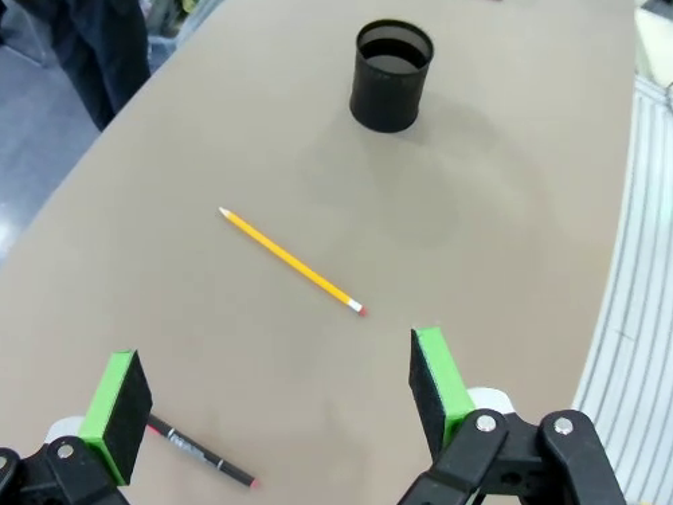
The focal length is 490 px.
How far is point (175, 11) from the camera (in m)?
1.81
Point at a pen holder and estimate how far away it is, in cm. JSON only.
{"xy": [392, 75], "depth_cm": 45.8}
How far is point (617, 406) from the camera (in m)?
0.49
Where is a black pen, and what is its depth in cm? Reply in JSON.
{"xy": [200, 451], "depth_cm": 39.3}
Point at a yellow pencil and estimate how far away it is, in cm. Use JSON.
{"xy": [292, 259], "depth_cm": 47.6}
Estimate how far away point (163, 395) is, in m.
0.43
